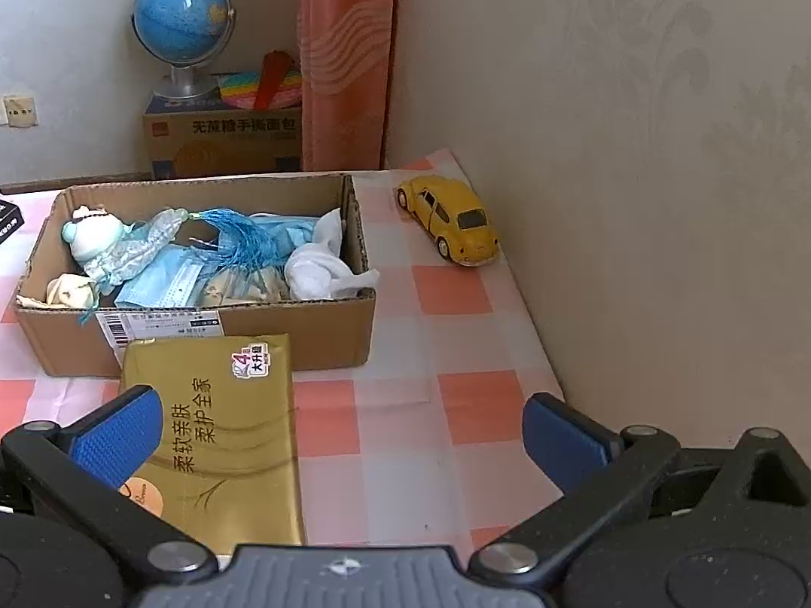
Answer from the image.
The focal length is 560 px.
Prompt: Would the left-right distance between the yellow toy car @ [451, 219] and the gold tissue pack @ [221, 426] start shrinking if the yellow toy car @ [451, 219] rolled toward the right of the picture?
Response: No.

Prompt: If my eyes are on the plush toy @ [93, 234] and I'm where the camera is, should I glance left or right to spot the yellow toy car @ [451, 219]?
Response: Right.

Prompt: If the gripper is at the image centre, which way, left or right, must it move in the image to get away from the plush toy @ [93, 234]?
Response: Right.

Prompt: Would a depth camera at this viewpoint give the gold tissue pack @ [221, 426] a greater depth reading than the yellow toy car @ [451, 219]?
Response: No.

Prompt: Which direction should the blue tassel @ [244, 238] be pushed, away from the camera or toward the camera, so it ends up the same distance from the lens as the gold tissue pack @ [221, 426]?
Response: Toward the camera.

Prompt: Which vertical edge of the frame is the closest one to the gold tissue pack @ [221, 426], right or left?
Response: Left.

